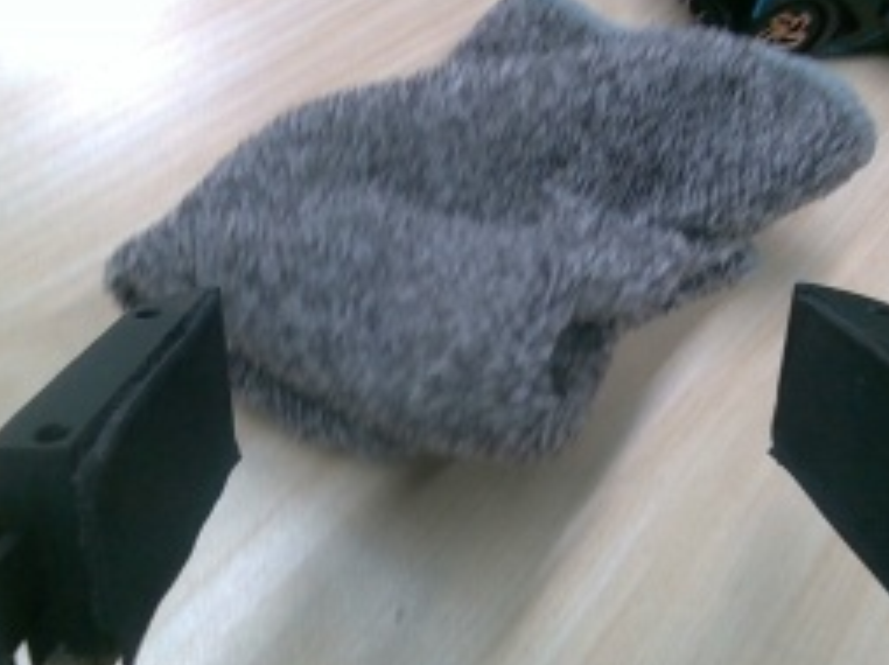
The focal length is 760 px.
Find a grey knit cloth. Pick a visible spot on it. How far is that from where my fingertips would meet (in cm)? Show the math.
Where the fingertips would meet: pixel (495, 334), depth ≈ 11.4 cm
Grey knit cloth: pixel (484, 208), depth ≈ 15.4 cm
Ahead = object depth - fingertip depth = 15.4 - 11.4 = 4.0 cm
Right of the fingertips ≈ 0.1 cm
Down from the fingertips ≈ -2.3 cm
Straight-line distance = √(ahead² + right² + down²) = √(4.0² + 0.1² + (-2.3)²) = 4.6 cm
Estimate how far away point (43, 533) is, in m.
0.06
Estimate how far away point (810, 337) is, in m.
0.09
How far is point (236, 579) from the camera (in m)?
0.14
